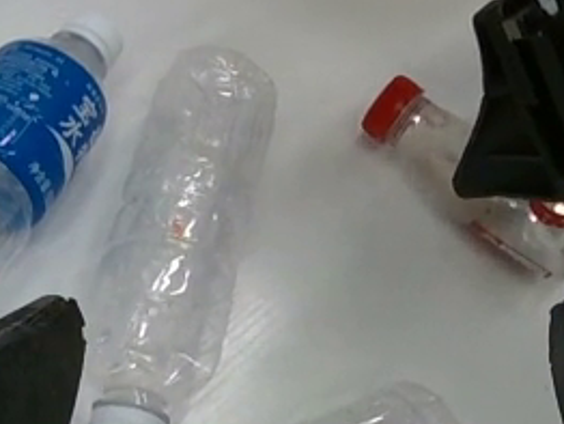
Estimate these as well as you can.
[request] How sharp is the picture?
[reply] Slightly blurry and low resolution
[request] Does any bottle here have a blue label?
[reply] Yes, the bottle on the left has a blue label.
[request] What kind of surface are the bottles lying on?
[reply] They are lying on a plain white surface.
[request] Find the distance between the bottles seen at (x=181, y=222) and the camera. Tell me briefly.
[reply] Close to 15.5 inches.
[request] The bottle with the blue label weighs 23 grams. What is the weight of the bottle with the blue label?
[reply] 23 grams
